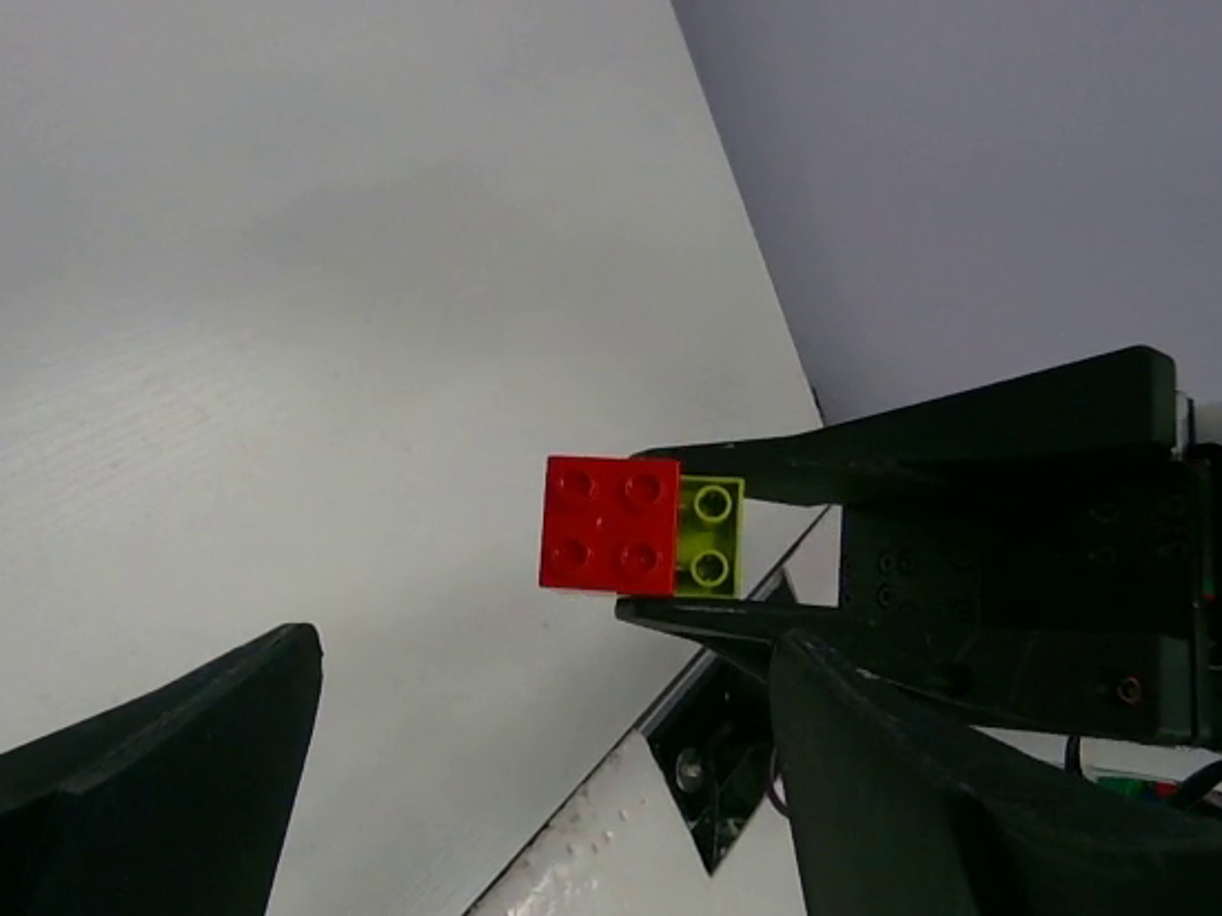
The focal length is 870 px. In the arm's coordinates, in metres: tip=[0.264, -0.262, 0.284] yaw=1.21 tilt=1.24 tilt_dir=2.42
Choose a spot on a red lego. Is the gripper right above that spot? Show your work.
Red lego: at (611, 509)
Spot straight below the gripper: (71, 685)
Gap right in the image ≈ 0.042 m
Gap up in the image ≈ 0.035 m
Image right, in the arm's axes = (cos(yaw), sin(yaw)) = (cos(1.21), sin(1.21)) = (0.353, 0.936)
Image up, in the arm's axes = (-sin(yaw), cos(yaw)) = (-0.936, 0.353)
Move = gap right × image right + gap up × image up = 0.042 × (0.353, 0.936) + 0.035 × (-0.936, 0.353) = (-0.018, 0.052) m
Goal = tip + move = (0.264, -0.262) + (-0.018, 0.052) = (0.246, -0.210) m
Distance to move = √((-0.018)² + 0.052²) = 0.055 m
Lined up (within 0.02 m)? 0.055 ≥ 0.02, so no
